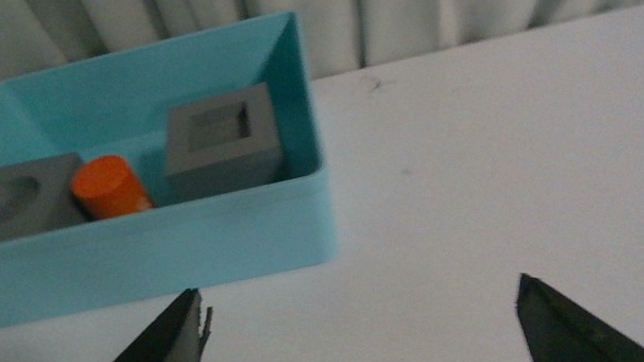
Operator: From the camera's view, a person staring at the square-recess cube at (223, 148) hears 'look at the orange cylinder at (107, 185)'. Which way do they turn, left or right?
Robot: Left.
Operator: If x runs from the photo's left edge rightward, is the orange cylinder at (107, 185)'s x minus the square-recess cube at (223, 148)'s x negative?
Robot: Yes.
